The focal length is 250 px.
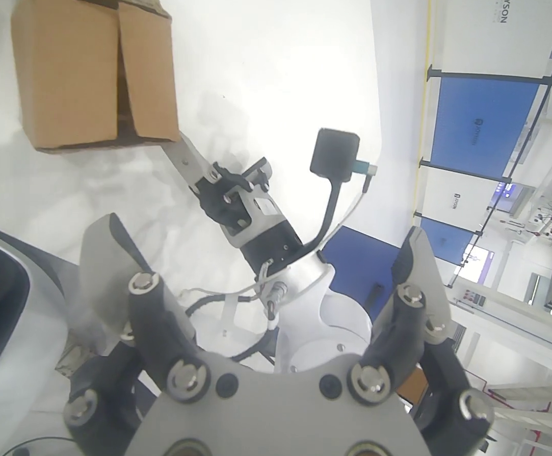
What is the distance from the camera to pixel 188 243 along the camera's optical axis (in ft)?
1.02

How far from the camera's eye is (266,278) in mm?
217

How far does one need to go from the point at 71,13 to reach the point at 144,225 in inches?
7.36

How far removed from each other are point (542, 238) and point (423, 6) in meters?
7.08

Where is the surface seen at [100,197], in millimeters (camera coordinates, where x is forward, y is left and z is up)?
(219, 161, 27)

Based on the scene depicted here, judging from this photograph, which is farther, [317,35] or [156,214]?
[317,35]

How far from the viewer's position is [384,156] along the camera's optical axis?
2602 mm

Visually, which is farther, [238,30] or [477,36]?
[477,36]

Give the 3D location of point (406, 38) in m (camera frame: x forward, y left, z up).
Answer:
(1.991, -1.165, 1.687)

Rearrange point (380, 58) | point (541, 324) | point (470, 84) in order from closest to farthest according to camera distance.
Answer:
point (380, 58)
point (470, 84)
point (541, 324)

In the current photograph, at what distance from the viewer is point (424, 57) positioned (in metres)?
2.44

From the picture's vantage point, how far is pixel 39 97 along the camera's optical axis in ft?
0.38

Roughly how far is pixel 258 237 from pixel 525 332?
7964mm

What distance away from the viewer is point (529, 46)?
1.87m

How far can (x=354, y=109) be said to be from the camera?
1.636ft

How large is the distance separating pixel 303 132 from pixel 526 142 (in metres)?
3.63

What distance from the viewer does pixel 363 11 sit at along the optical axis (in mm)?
399

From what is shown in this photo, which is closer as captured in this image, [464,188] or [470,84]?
[470,84]

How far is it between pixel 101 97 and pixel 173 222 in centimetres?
16.4

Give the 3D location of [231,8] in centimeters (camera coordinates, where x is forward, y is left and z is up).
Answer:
(23.8, 4.8, 23.0)

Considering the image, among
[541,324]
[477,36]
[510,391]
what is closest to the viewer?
[477,36]

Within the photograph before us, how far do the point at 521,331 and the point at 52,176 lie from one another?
318.14 inches

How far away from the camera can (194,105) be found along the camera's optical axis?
252 millimetres
